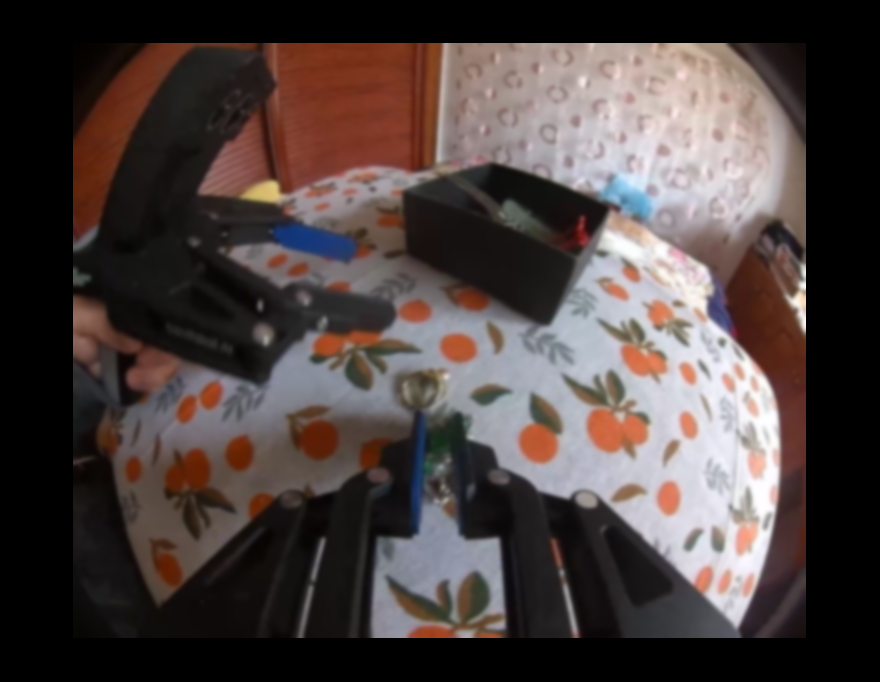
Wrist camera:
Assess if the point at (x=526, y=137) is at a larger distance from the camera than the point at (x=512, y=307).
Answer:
Yep
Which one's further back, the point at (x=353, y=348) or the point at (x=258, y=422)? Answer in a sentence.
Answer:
Between the point at (x=258, y=422) and the point at (x=353, y=348), the one that lies farther from the camera is the point at (x=353, y=348).
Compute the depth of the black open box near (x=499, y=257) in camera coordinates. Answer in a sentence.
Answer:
The black open box near (x=499, y=257) has a depth from the camera of 16.5 cm.
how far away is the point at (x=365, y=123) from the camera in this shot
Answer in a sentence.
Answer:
The camera is separated from the point at (x=365, y=123) by 79.9 cm.
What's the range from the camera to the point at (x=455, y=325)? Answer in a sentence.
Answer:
The range from the camera to the point at (x=455, y=325) is 17.5 cm.
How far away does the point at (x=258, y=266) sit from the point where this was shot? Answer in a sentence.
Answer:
In this image, the depth of the point at (x=258, y=266) is roughly 21.7 cm.
